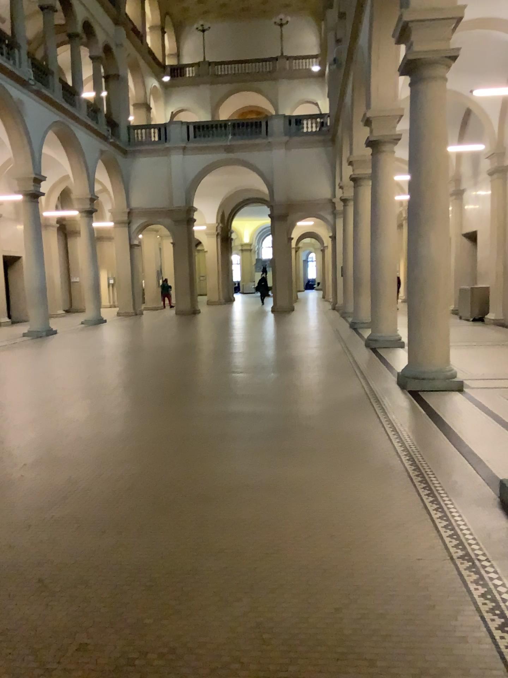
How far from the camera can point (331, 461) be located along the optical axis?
4.56m

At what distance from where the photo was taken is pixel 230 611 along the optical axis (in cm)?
260

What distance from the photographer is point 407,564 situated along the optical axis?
2959mm

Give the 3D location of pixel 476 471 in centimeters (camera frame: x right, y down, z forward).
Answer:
(165, 103, 415)

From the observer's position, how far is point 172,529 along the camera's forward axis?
3449 mm

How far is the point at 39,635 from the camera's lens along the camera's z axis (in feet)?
8.03

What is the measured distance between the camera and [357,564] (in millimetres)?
2980

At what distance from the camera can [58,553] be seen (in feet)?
10.5

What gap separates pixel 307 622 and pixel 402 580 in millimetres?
597

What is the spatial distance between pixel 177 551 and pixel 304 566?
2.41 feet

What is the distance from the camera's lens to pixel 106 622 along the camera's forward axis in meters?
2.53

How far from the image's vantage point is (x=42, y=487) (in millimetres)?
4148

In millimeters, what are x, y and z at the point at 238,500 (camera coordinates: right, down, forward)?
(-102, 1162, 3859)

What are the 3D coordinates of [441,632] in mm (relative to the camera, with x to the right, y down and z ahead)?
(810, 1291, 2404)
